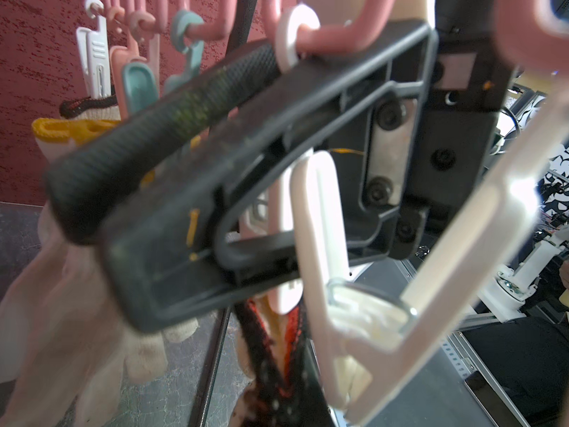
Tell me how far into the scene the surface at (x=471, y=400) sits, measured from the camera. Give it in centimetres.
53.2
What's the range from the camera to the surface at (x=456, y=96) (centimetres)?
7.2
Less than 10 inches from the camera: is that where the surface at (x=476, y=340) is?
Nope
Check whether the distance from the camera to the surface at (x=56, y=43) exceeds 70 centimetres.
Nope
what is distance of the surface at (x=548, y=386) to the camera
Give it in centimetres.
69.4
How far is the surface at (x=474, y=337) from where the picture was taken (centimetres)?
69.3
